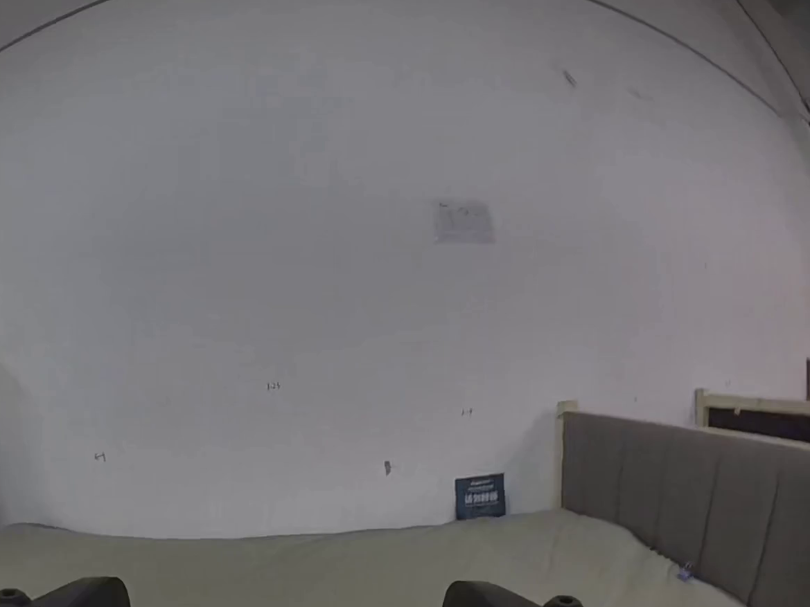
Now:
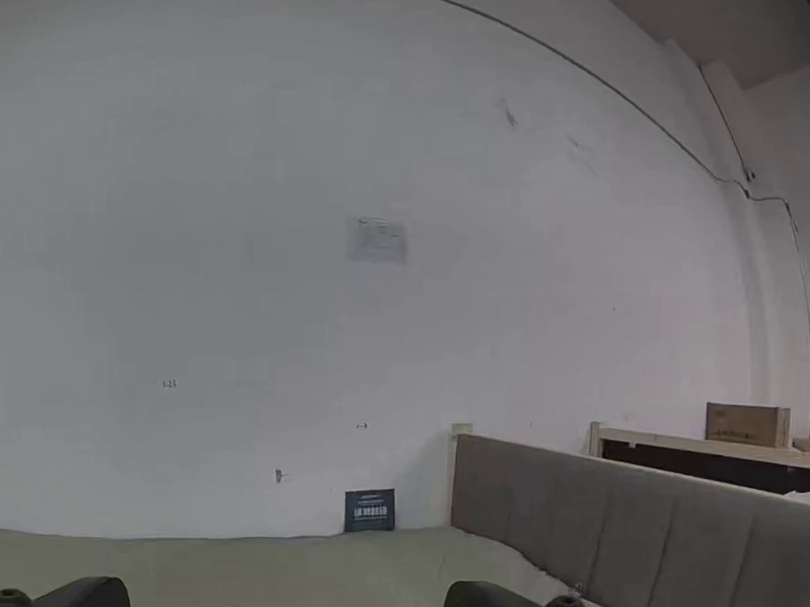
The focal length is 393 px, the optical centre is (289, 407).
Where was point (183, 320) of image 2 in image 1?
[280, 322]
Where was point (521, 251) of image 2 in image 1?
[604, 215]
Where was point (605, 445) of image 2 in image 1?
[711, 413]
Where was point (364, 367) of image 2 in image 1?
[464, 351]
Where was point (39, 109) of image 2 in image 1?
[104, 139]
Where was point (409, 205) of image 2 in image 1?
[486, 182]
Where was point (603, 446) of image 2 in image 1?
[708, 415]
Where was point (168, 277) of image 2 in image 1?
[260, 282]
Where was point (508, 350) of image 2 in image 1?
[605, 320]
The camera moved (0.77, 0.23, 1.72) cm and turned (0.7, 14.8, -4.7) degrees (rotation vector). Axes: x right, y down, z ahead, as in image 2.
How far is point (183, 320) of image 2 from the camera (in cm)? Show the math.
Same point in image 1: (280, 322)
Lens distortion: small
With the camera's turn undone = (280, 322) rotated by (-0.7, -14.8, 4.7) degrees = (183, 319)
Parallax in y = 319 - 320 = -1 px, too small to triangulate
Depth ≈ 115.4 cm
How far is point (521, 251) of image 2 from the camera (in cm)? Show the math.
Same point in image 1: (604, 215)
Lens distortion: too large to triangulate
Depth ≈ 135.3 cm
